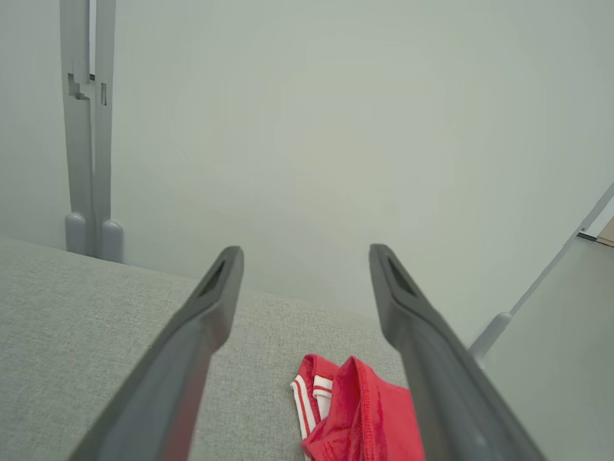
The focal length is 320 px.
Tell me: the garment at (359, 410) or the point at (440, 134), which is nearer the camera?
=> garment at (359, 410)
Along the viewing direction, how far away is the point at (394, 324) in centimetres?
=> 8.6
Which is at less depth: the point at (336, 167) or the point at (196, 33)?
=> point at (196, 33)
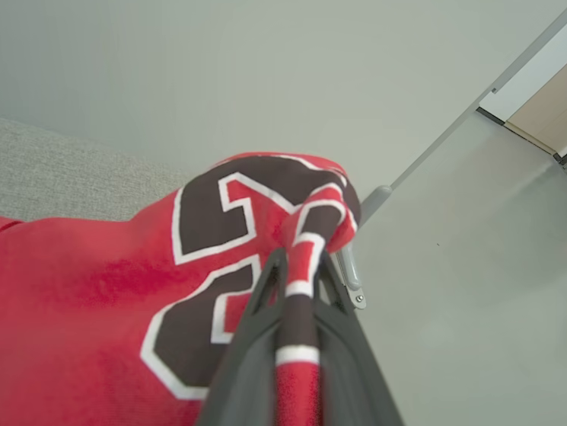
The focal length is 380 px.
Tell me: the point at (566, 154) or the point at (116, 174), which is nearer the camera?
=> point at (116, 174)
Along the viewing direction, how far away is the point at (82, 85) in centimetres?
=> 52.9
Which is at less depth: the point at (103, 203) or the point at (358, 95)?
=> point at (103, 203)
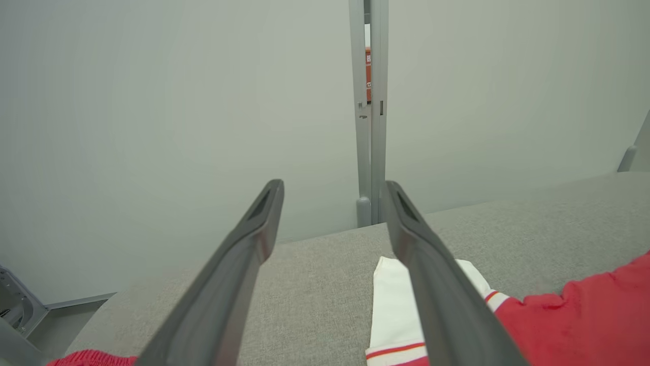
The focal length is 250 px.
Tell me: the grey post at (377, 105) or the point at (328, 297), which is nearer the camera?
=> point at (328, 297)
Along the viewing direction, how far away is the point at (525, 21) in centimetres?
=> 55.5
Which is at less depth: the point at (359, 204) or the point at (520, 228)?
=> point at (520, 228)
